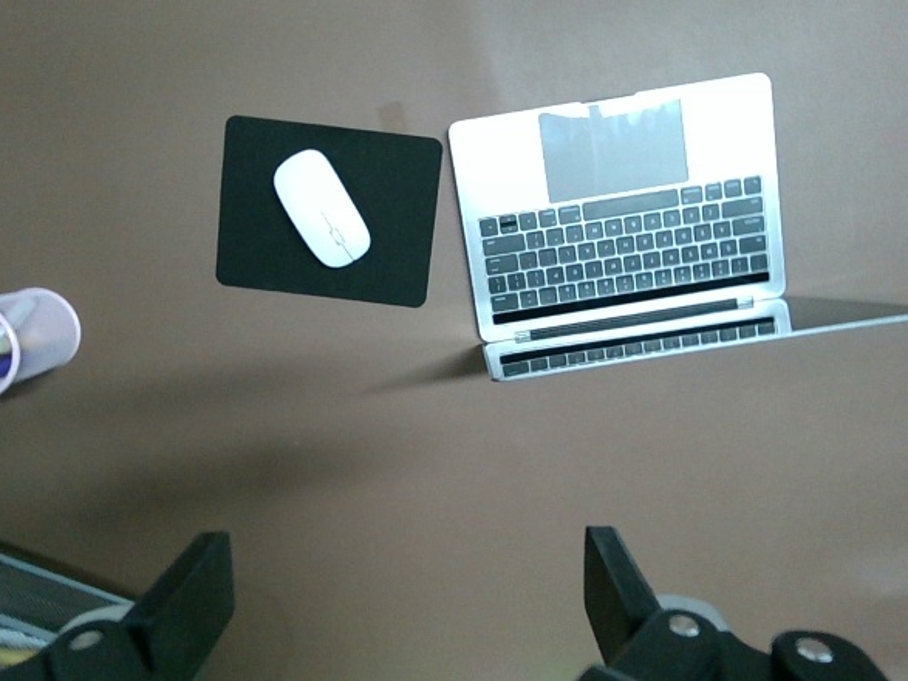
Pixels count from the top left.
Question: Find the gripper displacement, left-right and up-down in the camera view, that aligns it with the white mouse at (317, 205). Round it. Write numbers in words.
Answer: Eleven centimetres to the left, thirteen centimetres up

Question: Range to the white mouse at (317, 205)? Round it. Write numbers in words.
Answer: Fifty-five centimetres

